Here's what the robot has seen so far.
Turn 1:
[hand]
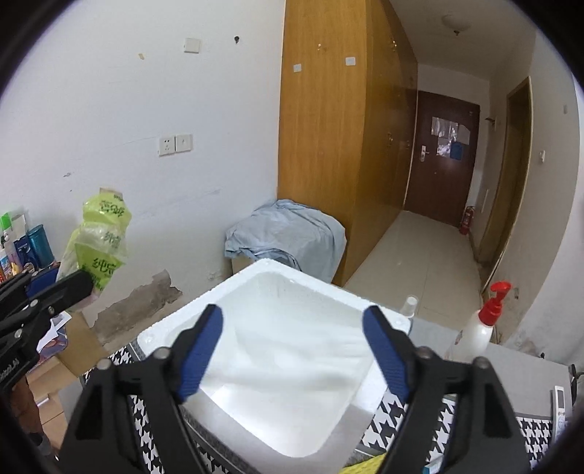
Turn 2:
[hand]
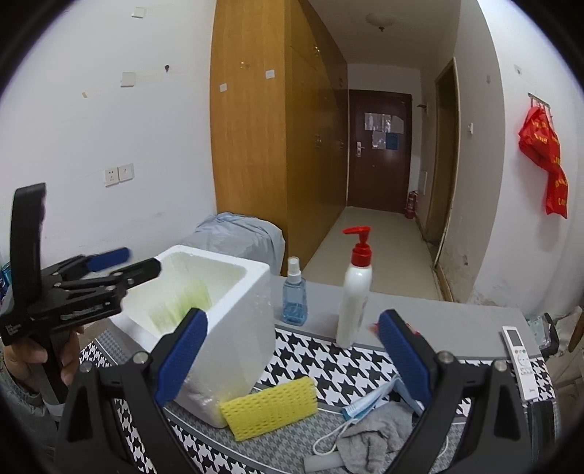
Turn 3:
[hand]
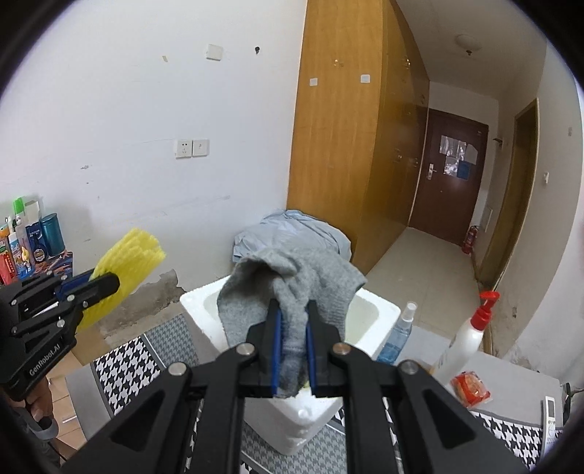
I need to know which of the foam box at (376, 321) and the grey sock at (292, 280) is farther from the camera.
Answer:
The foam box.
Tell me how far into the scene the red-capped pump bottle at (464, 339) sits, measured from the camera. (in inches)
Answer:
8.3 in.
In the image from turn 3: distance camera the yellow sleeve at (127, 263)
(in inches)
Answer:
5.7 in.
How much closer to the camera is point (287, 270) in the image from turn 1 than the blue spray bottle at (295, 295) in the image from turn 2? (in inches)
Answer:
4.8 in.
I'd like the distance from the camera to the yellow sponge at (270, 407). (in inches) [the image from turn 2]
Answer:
8.1 in.
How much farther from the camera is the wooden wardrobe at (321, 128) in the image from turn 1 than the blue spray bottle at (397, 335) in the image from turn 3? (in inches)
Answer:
35.5 in.
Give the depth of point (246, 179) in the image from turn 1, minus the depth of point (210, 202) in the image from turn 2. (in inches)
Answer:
-9.9 in.
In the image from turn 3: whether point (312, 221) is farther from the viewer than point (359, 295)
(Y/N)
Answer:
Y.
